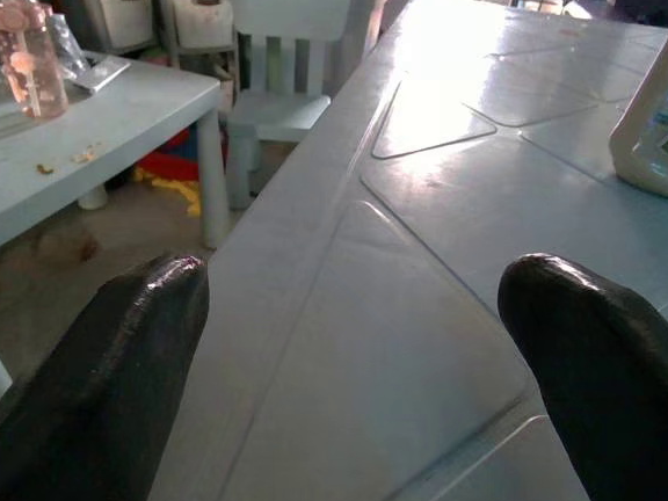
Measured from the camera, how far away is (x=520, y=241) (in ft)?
0.565

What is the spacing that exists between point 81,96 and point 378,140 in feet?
2.905

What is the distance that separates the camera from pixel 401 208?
0.182 meters

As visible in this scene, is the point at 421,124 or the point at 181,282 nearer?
the point at 181,282

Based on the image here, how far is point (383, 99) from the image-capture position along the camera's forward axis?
28.2 centimetres

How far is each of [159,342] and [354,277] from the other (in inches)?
3.08

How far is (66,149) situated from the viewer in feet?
2.482

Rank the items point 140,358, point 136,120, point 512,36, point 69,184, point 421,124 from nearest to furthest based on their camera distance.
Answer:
point 140,358, point 421,124, point 512,36, point 69,184, point 136,120

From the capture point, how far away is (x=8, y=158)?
718 millimetres

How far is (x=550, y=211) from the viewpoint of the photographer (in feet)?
0.631

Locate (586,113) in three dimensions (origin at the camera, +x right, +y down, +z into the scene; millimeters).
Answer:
(160, -87, 300)

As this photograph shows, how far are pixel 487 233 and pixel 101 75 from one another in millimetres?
1028

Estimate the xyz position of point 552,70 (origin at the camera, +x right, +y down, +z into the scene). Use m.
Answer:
(0.177, -0.146, 0.382)

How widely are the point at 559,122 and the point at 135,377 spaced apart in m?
0.284

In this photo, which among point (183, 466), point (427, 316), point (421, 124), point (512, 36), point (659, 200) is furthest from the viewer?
point (512, 36)

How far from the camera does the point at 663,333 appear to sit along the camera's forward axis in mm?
67

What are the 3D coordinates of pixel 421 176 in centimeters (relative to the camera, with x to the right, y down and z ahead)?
(3.8, -3.2, 20.5)

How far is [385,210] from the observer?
17.9 centimetres

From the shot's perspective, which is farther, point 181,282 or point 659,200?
point 659,200

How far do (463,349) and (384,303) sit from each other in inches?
1.00

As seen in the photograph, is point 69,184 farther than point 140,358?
Yes

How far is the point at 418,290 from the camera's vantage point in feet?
0.474

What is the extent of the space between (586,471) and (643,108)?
0.185 meters
